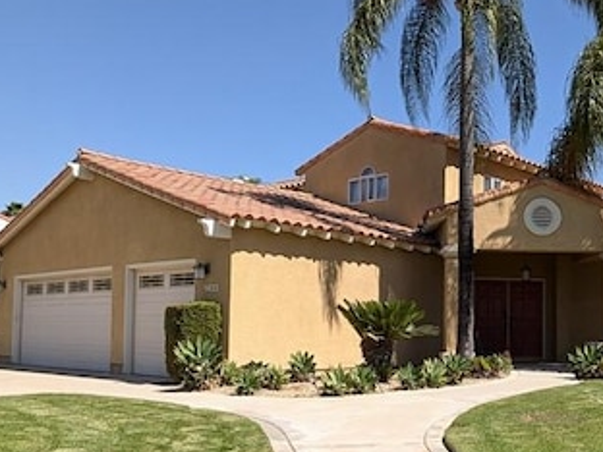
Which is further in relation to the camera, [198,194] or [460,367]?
[198,194]

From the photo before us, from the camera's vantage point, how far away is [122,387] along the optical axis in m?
15.8

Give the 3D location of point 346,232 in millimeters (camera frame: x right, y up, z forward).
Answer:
(1054, -165, 17704)

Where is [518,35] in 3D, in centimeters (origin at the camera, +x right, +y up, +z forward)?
(479, 419, 1690)

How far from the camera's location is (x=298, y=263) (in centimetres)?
1712

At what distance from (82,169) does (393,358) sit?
9645mm

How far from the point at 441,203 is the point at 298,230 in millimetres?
5206

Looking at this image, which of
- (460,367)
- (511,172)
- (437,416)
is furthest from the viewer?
(511,172)

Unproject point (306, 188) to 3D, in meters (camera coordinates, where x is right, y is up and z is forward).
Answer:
(0.21, 1.19, 25.47)

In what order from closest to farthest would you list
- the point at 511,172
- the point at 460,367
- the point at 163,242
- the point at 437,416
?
the point at 437,416
the point at 460,367
the point at 163,242
the point at 511,172

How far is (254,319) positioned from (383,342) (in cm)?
272

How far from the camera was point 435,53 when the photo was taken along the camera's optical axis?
1783cm

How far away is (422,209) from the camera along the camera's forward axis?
68.8 feet

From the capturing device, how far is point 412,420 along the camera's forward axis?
417 inches

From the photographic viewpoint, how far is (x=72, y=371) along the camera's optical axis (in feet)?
65.5

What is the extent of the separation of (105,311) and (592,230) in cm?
1240

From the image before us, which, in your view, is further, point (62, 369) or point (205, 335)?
point (62, 369)

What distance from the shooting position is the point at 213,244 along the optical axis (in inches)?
652

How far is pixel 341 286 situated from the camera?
1777 cm

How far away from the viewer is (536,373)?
1659 cm

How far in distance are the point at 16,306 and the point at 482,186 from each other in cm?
1413

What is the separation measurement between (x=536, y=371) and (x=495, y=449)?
31.2ft

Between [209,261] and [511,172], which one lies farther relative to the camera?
[511,172]
